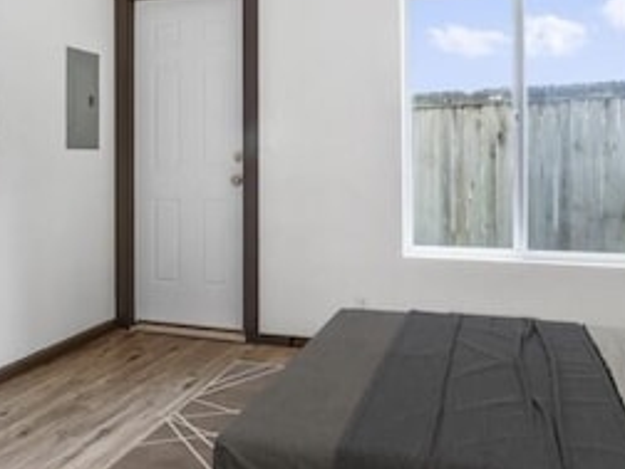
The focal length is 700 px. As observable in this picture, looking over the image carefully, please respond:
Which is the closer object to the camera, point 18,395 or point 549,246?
point 18,395

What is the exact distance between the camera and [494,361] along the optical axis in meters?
2.51

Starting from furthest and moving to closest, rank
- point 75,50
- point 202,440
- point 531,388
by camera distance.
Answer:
1. point 75,50
2. point 202,440
3. point 531,388

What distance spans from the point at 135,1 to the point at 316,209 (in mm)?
1913

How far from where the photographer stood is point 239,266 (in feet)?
15.4

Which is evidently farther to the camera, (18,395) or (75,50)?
(75,50)

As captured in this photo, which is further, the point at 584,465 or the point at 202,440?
the point at 202,440

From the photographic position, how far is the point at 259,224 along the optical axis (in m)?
4.55

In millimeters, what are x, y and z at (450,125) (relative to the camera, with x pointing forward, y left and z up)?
(4388, -816, 686)

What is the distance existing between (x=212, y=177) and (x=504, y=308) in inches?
78.5

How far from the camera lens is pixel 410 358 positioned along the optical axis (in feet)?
8.27

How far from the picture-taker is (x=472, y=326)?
2.94 meters

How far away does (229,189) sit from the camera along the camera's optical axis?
4671mm

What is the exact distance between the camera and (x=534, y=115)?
4267 millimetres

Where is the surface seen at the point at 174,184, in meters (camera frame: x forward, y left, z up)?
(4.75, 0.97, 0.35)

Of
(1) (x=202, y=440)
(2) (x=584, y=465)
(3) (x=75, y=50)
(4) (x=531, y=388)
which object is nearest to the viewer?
(2) (x=584, y=465)

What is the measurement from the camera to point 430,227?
4465 millimetres

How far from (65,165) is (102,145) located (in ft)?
1.52

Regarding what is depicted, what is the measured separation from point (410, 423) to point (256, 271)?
2.68 m

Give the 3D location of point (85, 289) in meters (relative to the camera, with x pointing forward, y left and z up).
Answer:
(4.45, 1.49, -0.35)

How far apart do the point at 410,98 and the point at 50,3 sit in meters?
2.27

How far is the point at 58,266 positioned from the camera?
4.14 metres

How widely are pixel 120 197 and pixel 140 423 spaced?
1.93 m
